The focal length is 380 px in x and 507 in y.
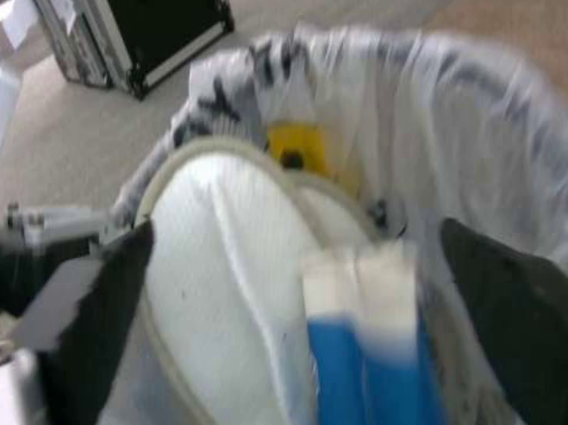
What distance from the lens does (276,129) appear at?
222mm

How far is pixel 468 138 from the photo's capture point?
0.205 meters

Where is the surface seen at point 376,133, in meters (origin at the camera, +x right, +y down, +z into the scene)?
(0.053, -0.034, 0.223)

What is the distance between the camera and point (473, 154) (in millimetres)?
206

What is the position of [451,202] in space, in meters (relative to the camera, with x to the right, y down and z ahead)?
(0.095, -0.004, 0.220)

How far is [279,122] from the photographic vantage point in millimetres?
222

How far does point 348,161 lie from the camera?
0.232 meters

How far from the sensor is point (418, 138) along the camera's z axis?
215mm

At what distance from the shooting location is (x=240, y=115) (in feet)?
0.720

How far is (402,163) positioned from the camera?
22.4cm

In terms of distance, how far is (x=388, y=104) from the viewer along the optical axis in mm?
217
